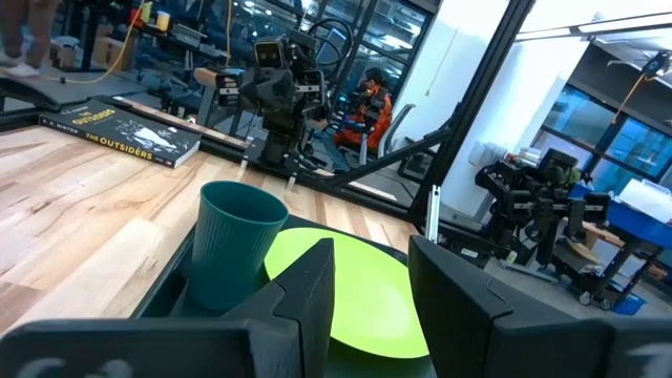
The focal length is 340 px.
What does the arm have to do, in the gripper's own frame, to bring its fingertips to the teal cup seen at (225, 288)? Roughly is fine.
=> 0.11 m left, 0.13 m down and 0.16 m forward
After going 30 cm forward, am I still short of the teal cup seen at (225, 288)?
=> no
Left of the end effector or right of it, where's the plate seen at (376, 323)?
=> right
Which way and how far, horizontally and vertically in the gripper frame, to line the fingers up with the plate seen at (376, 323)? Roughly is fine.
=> 0.03 m right and 0.22 m down
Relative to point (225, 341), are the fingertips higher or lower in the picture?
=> higher
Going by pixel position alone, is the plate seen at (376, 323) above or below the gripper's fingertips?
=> below
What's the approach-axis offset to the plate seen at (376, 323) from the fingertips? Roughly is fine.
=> 0.22 m
